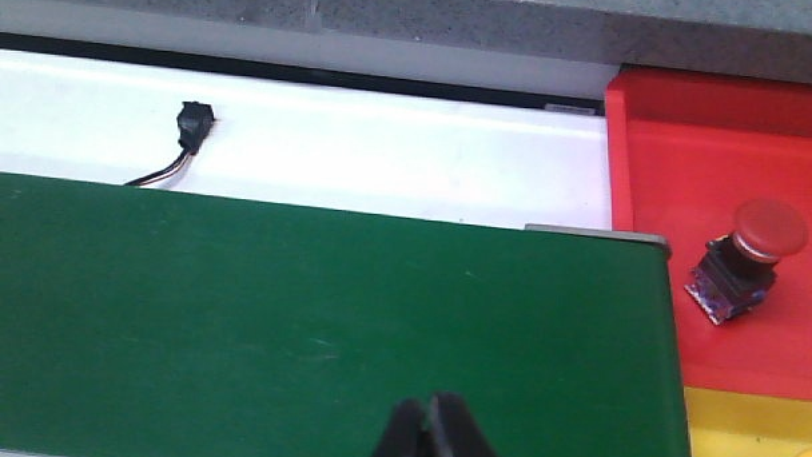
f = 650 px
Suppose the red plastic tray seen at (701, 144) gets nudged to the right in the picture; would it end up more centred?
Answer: no
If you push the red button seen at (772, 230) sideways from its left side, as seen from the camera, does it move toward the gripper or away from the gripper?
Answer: away from the gripper
